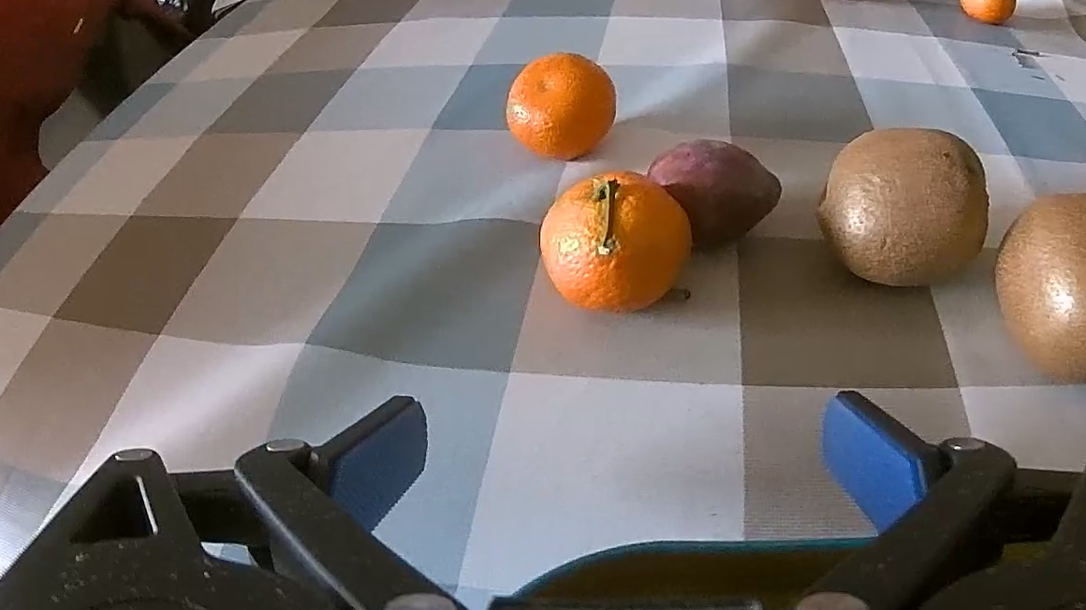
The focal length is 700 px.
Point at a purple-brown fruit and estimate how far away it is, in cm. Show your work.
Position in the image: (725, 193)
Opposite edges: (688, 141), (748, 231)
Size in the image = √((748 − 688)² + (231 − 141)²) = 108 px
Actual size ≈ 3.4 cm
Distance from the camera = focal length × actual size / size in the image = 700 × 3.4 / 108 = 22.0 cm
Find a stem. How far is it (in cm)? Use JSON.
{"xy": [605, 193], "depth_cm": 19.3}
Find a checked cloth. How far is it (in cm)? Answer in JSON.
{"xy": [298, 230], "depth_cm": 23.8}
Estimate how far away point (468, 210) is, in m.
0.245
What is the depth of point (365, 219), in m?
0.243
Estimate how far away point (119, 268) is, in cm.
22.2
